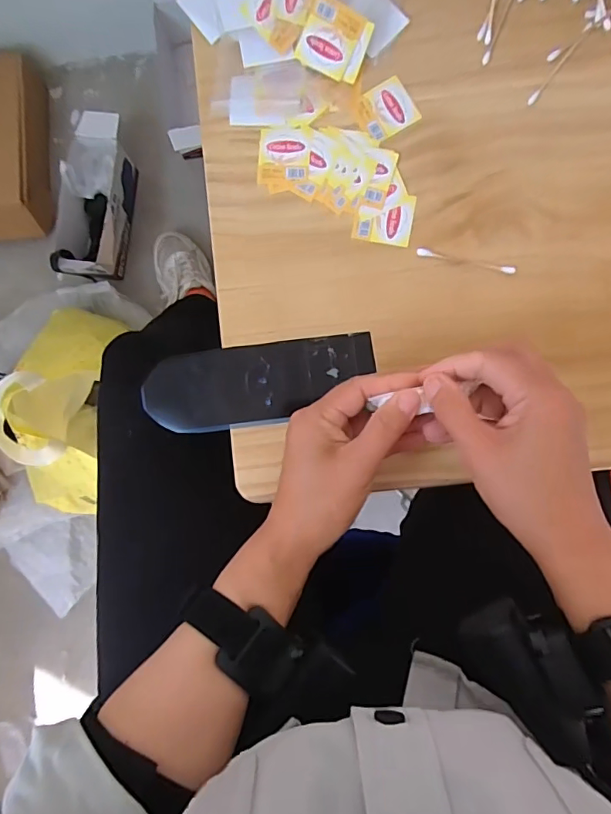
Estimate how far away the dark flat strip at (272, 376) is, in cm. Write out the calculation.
Edges: (140, 399), (375, 371)
Real size ≈ 18.0 cm
Apparent size = √((375 − 140)² + (399 − 371)²) = 237 px
Focal length ≈ 490 px
Distance from the camera = focal length × real size ÷ apparent size = 490 × 18.0 ÷ 237 = 37.2 cm
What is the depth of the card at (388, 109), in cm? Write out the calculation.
Edges: (365, 128), (412, 100)
Real size ≈ 4.2 cm
Apparent size = √((412 − 365)² + (128 − 100)²) = 55 px
Distance from the camera = focal length × real size ÷ apparent size = 490 × 4.2 ÷ 55 = 37.4 cm
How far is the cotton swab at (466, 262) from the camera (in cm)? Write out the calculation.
Edges: (415, 251), (516, 272)
Real size ≈ 7.6 cm
Apparent size = √((516 − 415)² + (272 − 251)²) = 103 px
Distance from the camera = focal length × real size ÷ apparent size = 490 × 7.6 ÷ 103 = 36.2 cm
